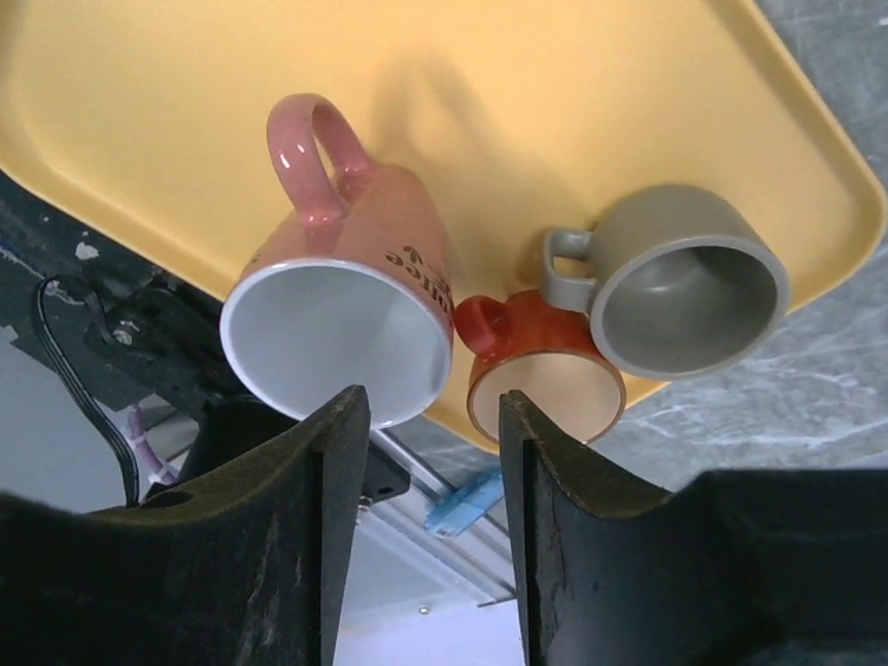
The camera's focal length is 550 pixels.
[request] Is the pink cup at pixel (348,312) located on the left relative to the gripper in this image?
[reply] yes
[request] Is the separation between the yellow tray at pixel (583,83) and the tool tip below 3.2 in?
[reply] no
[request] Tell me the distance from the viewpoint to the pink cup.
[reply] 7.5 in
